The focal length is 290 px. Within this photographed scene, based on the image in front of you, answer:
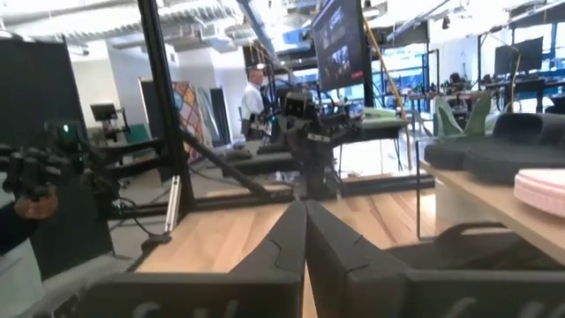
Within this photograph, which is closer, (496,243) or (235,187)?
(496,243)

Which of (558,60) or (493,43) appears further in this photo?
(493,43)

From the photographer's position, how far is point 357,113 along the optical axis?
3.686 feet

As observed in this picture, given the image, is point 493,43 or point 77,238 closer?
point 77,238

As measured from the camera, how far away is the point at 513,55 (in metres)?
3.61

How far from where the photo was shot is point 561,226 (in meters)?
0.22

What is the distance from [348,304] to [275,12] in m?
5.39

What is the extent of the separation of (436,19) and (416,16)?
0.32 meters

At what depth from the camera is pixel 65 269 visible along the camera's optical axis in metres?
2.09

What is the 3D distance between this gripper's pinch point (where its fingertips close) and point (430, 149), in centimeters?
38.7

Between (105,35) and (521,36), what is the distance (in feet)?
19.54

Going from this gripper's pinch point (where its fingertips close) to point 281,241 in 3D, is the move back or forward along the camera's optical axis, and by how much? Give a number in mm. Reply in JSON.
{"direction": "back", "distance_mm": 37}

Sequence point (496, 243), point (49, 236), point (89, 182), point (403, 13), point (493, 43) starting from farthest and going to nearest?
point (403, 13) → point (493, 43) → point (49, 236) → point (89, 182) → point (496, 243)

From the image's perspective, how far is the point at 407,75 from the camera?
16.587ft

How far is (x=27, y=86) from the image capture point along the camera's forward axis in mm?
1971

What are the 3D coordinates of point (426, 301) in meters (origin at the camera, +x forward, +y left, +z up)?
(0.037, -0.019, -0.018)

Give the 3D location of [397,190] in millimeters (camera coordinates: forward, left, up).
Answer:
(760, -310, -77)

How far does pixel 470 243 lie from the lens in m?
0.43

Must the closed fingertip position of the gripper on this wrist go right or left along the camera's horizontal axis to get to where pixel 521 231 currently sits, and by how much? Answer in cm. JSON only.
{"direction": "right", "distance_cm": 19.0}

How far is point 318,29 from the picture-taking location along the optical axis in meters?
1.36

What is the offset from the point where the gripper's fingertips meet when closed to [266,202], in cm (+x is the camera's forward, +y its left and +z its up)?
(67.8, 5.1, -9.4)

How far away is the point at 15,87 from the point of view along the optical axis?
1.90m

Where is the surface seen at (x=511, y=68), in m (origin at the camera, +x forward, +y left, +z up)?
(3.645, -2.965, 1.195)

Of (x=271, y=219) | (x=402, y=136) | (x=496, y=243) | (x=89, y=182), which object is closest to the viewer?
(x=496, y=243)

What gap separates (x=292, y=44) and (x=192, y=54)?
73.35 inches

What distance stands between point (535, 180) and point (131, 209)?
88.8 cm

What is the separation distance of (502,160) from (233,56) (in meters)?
5.42
